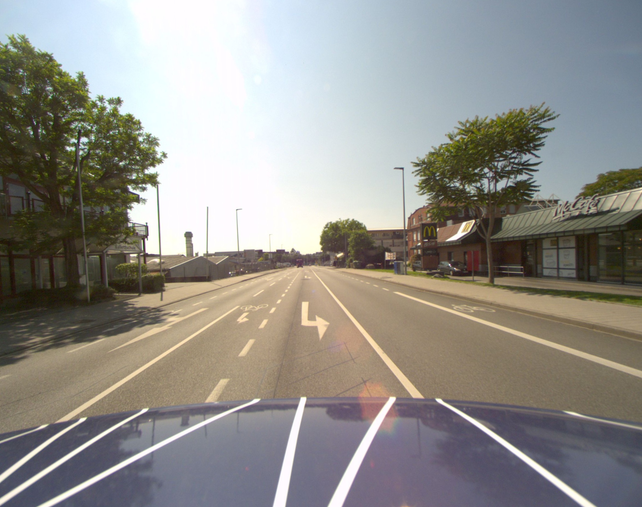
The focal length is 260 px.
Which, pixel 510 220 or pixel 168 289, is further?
pixel 510 220

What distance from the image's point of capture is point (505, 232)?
24.2 m

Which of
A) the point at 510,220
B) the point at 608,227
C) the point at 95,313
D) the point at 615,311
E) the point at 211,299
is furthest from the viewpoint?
the point at 510,220

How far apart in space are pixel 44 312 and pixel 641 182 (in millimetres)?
70194

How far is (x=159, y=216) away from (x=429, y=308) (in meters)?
17.0

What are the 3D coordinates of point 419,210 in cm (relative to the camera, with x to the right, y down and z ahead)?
(2448, -1055, 6917)

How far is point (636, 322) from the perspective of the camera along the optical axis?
20.6 ft

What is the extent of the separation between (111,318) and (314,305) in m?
7.31

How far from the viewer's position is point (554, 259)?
20.3 metres

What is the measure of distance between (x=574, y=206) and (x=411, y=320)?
61.0 feet

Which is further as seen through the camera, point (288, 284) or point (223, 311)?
point (288, 284)

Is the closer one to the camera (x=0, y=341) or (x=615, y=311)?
(x=0, y=341)

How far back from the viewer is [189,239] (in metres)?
46.5

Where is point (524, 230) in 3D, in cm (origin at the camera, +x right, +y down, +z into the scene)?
(1603, -177, 2224)

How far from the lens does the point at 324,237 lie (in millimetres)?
62186

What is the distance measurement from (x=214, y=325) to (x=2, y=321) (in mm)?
8227

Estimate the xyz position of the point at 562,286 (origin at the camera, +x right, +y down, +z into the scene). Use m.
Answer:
(14.79, 2.07, 17.23)

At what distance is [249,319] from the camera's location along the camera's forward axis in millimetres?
7829

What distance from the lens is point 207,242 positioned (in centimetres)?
2464

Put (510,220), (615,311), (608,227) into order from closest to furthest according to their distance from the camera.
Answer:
(615,311), (608,227), (510,220)

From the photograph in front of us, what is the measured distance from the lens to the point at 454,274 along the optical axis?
26.2 m

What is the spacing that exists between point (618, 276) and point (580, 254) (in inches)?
83.3

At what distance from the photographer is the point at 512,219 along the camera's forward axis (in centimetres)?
2466
